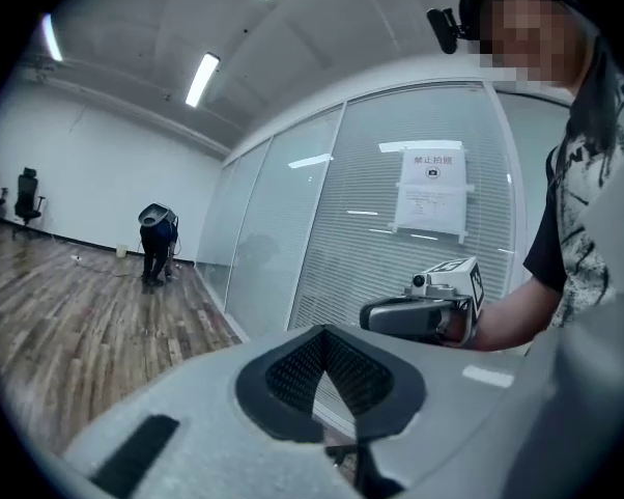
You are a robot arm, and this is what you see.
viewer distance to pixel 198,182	3.02 m
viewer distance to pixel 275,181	1.50 m
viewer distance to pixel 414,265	0.64 m
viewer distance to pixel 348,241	0.88 m
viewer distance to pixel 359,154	0.92 m
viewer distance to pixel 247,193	1.88 m
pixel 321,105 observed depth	1.28 m
